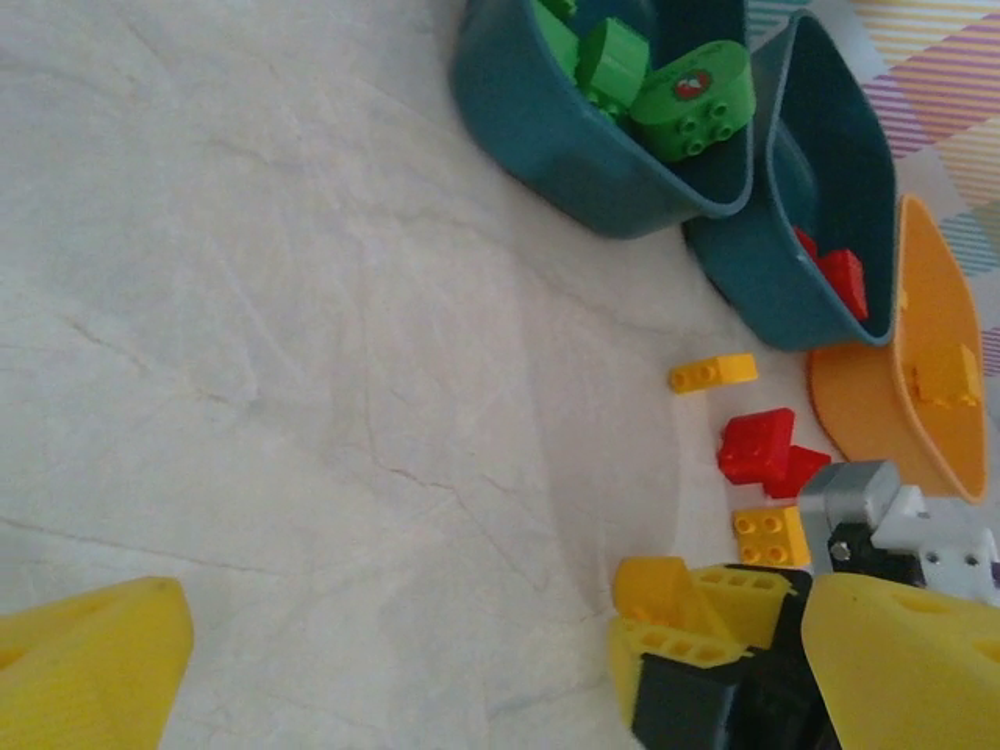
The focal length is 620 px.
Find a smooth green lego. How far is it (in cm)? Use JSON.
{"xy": [696, 100], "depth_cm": 31.0}
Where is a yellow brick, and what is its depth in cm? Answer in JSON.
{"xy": [730, 367], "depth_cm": 32.9}
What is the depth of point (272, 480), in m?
0.199
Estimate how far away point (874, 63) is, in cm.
50.3
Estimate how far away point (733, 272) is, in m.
0.375
